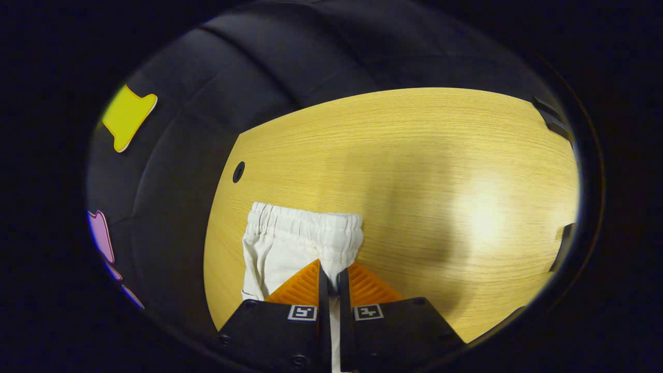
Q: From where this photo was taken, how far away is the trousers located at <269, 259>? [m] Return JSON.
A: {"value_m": 0.174}
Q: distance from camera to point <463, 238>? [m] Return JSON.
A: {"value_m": 0.098}
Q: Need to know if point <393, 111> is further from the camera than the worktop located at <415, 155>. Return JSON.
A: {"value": true}
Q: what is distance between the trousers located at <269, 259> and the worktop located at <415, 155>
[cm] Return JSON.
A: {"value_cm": 20.9}
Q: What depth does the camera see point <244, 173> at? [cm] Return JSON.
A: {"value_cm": 33.0}
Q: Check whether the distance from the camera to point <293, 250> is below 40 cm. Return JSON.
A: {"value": true}
